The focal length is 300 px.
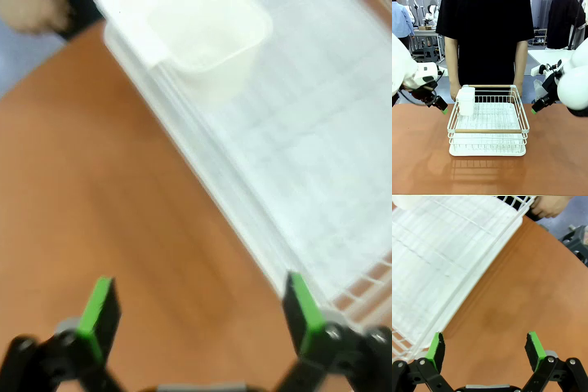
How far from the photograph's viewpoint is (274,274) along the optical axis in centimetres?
29.4

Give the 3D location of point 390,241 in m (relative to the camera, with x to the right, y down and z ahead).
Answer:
(0.228, 0.052, 0.293)

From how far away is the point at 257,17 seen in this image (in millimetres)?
328

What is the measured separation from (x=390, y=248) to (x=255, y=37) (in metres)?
0.302

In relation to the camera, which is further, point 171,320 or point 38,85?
point 38,85

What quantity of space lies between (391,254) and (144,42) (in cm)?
33.4

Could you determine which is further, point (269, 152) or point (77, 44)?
point (77, 44)

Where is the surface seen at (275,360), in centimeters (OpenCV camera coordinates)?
(8.9, 18.4, 28.8)

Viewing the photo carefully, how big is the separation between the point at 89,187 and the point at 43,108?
12.7 cm

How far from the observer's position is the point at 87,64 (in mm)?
334

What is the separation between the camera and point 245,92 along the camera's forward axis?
1.043 feet

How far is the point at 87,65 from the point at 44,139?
4.29 inches

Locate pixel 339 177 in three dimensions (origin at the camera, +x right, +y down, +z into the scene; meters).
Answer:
(0.159, -0.021, 0.303)

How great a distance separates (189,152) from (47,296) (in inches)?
9.23

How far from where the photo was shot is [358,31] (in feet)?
1.048

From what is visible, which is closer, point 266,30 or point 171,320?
point 171,320

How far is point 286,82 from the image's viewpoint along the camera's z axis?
12.47 inches

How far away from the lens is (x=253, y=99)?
31.7 cm

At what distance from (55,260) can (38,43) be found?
1416 mm

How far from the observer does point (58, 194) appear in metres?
0.318

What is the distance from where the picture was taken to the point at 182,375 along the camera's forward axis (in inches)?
11.44
